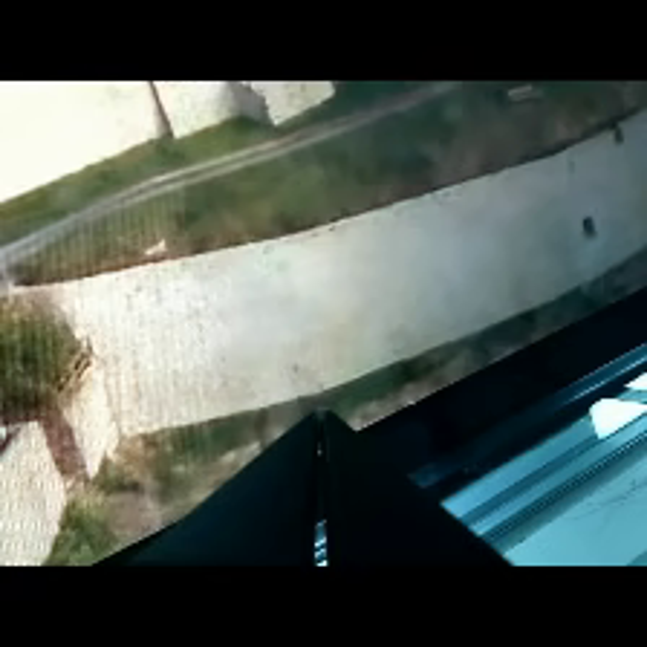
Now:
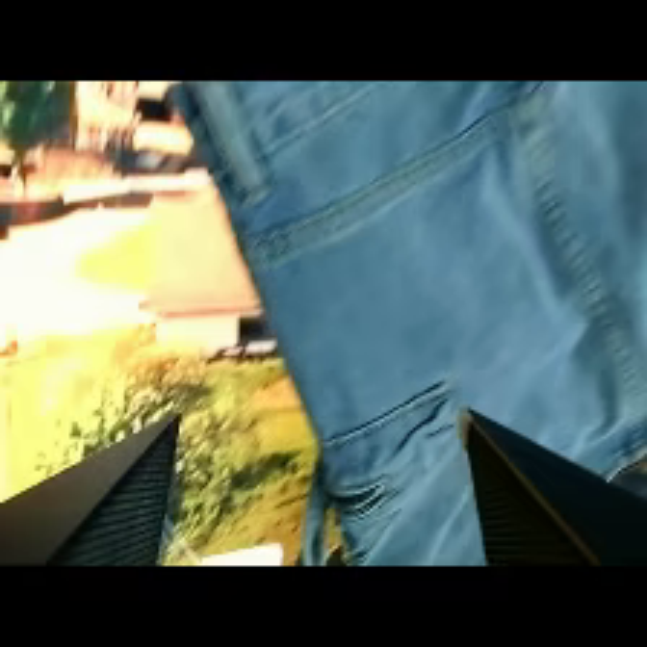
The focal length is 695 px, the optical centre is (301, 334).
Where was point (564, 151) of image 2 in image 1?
out of view
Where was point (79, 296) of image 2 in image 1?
out of view
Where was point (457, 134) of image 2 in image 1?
out of view
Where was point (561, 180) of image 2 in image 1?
out of view
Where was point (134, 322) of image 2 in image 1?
out of view
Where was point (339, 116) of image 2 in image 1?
out of view
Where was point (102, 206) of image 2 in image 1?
out of view
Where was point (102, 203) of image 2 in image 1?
out of view
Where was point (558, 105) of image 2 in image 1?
out of view
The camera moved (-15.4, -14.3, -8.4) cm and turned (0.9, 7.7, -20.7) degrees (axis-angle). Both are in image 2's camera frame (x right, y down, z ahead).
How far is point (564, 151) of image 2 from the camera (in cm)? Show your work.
In image 1: out of view, so can't triangulate
Estimated depth ≈ 38.9 cm
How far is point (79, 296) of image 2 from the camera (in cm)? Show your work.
In image 1: out of view, so can't triangulate
Estimated depth ≈ 26.6 cm
